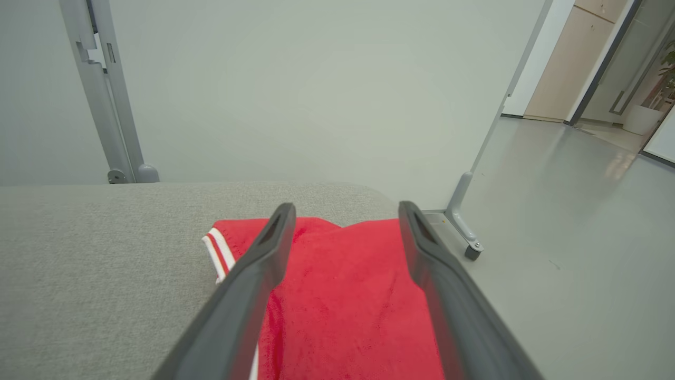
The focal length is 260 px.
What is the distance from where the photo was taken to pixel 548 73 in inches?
112.71

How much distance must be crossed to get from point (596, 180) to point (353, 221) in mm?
2180

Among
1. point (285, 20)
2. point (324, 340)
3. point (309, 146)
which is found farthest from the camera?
point (309, 146)

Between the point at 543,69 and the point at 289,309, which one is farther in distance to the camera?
the point at 543,69

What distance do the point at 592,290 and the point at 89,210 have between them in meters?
1.338

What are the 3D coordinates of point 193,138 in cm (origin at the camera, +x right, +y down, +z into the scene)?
(-33.6, -11.9, 61.0)

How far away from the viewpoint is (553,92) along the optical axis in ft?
9.878

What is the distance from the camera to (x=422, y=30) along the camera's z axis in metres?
0.601

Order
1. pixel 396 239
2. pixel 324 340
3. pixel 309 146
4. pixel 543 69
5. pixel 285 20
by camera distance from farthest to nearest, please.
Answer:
pixel 543 69, pixel 309 146, pixel 285 20, pixel 396 239, pixel 324 340

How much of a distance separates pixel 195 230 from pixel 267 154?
41.5 centimetres

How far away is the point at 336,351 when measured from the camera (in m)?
0.146

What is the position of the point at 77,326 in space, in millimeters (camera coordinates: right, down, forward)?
(-186, 99, 177)

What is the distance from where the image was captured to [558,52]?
9.012 ft

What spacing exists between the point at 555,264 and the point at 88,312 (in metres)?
1.283

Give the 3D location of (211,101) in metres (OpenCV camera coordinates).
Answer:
(-0.278, -0.195, 0.576)

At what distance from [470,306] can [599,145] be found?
3.518 m

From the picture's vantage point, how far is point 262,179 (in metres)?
0.708

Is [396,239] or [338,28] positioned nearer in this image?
[396,239]

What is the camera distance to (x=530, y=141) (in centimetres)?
229.9

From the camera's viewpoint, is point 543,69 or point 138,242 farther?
point 543,69

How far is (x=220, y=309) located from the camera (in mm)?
62

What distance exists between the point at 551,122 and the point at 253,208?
4.103 m

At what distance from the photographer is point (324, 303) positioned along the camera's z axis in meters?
0.166
